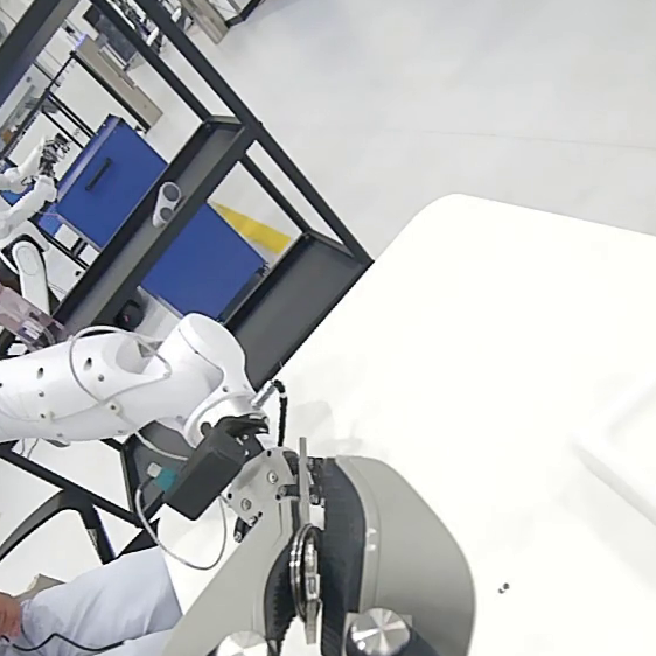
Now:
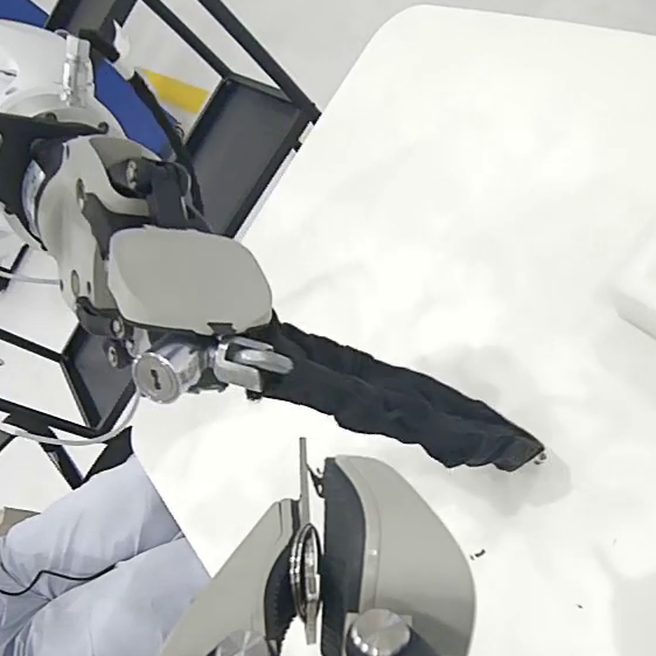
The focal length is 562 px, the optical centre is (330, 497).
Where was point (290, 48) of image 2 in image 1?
[363, 215]
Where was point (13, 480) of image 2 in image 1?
[52, 552]
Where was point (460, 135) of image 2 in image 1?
[474, 301]
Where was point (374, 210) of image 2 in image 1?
[396, 354]
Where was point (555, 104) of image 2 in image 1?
[554, 283]
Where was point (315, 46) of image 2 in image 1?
[393, 211]
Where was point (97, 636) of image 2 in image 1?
out of view
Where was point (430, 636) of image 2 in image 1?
on the gripper
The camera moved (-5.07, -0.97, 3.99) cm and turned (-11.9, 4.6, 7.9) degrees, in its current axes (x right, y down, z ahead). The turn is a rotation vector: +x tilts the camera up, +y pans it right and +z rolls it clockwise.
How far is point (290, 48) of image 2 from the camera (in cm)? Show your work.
Same point in image 1: (363, 215)
Lens distortion: too large to triangulate
Depth ~ 182.0 cm
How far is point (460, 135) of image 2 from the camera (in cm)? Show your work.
Same point in image 1: (474, 301)
Lens distortion: too large to triangulate
Depth ~ 51.1 cm
